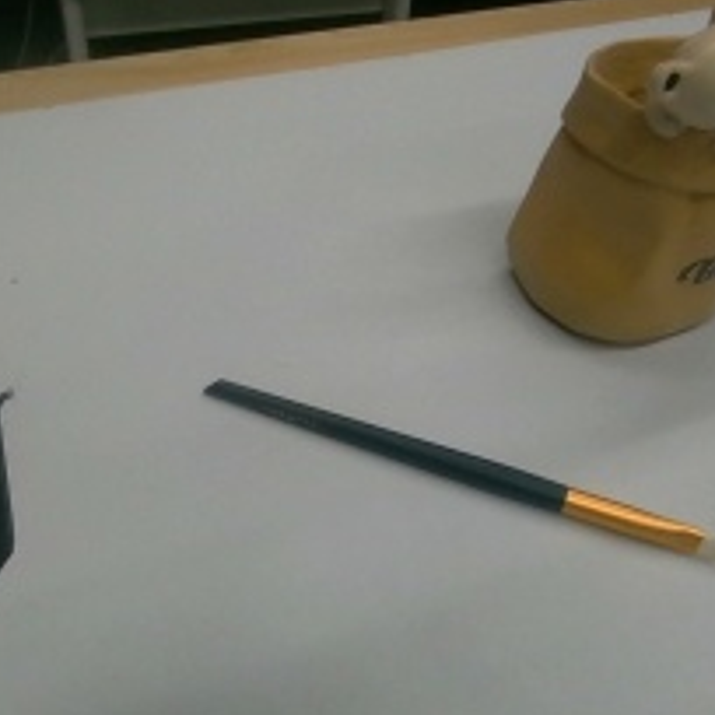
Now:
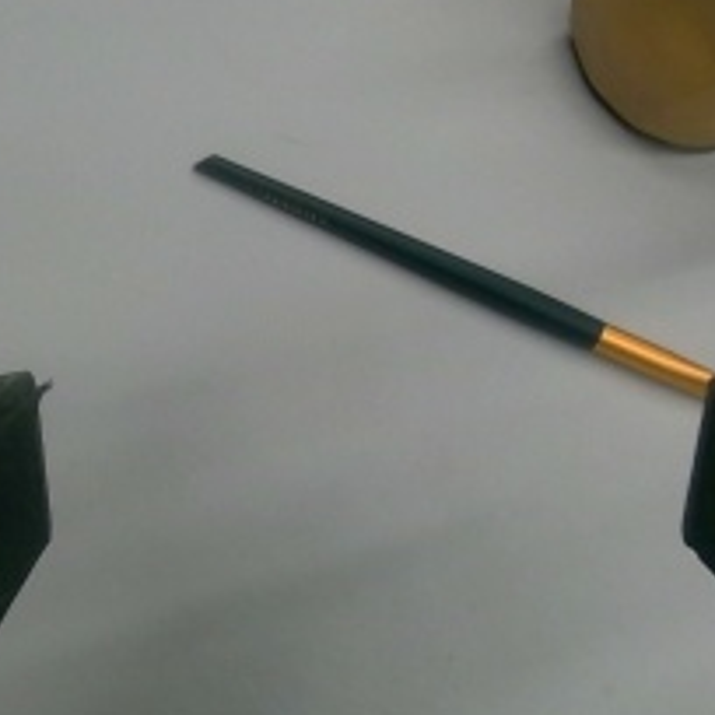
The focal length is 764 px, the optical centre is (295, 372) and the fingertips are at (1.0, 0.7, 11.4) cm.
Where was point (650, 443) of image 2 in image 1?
[626, 587]
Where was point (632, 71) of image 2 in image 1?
[561, 287]
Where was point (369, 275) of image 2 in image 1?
[358, 466]
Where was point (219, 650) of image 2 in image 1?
out of view
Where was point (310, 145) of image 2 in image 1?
[301, 367]
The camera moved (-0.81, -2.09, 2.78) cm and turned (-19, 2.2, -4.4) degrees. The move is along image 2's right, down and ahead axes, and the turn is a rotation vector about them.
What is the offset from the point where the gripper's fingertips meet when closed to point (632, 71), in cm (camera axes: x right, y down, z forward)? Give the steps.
Match in image 1: (561, 287)
Lens distortion: small
Corrected for the turn = (561, 287) rotated by (19, -2.2, 4.4) degrees = (568, 36)
Shift in x = 568 - 632 = -64 px
Pixels from centre = 568 - 295 = 273 px
Depth = (focal length * move right - pixels from centre * move ahead) / shift = (764 * (-0.81) - 273 * 2.78) / (-64) = (-618.84 - 758.94) / (-64) = -1377.78 / (-64) = 21.5 cm
Right of the camera = (x - centre x) * depth / focal length = (632 - 295) * 21.5 / 764 = 9.5 cm
Down from the camera = (y - centre y) * depth / focal length = (71 - 372) * 21.5 / 764 = -8.5 cm
Offset = (right, down, depth) - fingertips = (9.5, -8.5, 21.5) - (1.0, 0.7, 11.4) = (8.5, -9.2, 10.1) cm
Between the fingers? no
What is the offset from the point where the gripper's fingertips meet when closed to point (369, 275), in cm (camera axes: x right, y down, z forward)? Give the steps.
Match in image 1: (358, 466)
Lens distortion: small
Corrected for the turn = (358, 466) rotated by (19, -2.2, 4.4) degrees = (331, 214)
Shift in y = 214 - 275 = -61 px
Pixels from centre = 214 - 372 = -158 px
Depth = (focal length * move down - pixels from centre * move ahead) / shift = (764 * (-2.09) - (-158) * 2.78) / (-61) = (-1596.76 - (-439.24)) / (-61) = -1157.52 / (-61) = 19.0 cm
Right of the camera = (x - centre x) * depth / focal length = (369 - 295) * 19.0 / 764 = 1.8 cm
Down from the camera = (y - centre y) * depth / focal length = (275 - 372) * 19.0 / 764 = -2.4 cm
Offset = (right, down, depth) - fingertips = (1.8, -2.4, 19.0) - (1.0, 0.7, 11.4) = (0.8, -3.1, 7.6) cm
Between the fingers? no
